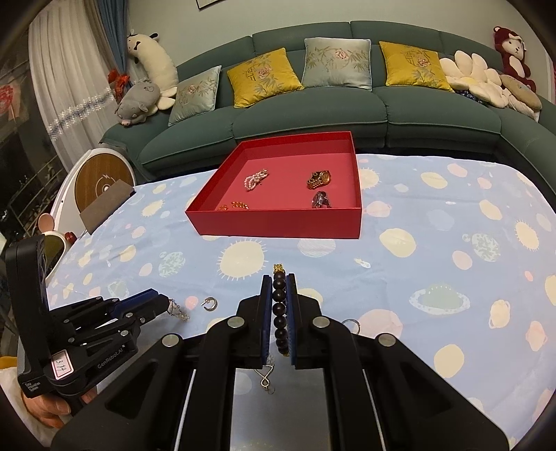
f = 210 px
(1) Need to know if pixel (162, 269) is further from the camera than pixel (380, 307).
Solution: Yep
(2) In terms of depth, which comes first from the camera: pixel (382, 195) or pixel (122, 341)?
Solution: The closer one is pixel (122, 341).
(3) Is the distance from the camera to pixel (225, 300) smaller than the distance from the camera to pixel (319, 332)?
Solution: Nope
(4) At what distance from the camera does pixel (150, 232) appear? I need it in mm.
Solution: Looks like 370 mm.
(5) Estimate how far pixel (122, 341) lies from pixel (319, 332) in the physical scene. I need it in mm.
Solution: Straight line: 130 mm.
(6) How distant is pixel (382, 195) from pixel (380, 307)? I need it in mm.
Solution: Approximately 179 mm.
